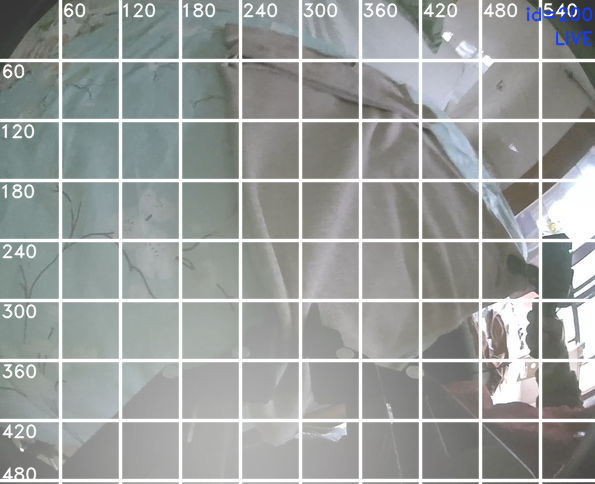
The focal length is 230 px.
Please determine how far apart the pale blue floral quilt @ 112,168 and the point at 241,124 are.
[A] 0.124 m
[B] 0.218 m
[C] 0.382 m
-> A
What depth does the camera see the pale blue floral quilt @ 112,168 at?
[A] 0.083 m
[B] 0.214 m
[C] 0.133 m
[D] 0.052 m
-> C
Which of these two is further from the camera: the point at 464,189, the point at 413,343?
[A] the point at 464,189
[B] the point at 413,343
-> A
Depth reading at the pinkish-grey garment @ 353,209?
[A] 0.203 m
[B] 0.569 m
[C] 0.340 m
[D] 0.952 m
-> A
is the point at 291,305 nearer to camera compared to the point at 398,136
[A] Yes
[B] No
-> A
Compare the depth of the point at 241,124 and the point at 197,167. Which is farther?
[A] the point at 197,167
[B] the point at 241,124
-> B
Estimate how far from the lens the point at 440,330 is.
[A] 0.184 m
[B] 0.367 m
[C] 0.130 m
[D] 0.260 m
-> A
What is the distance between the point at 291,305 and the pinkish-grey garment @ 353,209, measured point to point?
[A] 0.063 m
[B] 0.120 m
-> B
